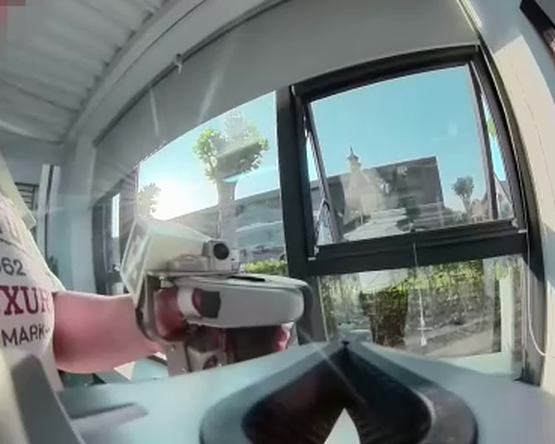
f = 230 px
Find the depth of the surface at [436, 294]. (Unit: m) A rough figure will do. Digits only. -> 0.71
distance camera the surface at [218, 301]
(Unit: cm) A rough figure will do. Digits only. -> 16
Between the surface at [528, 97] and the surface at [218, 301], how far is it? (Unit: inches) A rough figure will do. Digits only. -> 33
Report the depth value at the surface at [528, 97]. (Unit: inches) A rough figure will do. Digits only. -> 13
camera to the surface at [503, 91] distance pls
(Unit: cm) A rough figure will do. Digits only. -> 46
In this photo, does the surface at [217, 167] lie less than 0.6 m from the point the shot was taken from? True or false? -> false
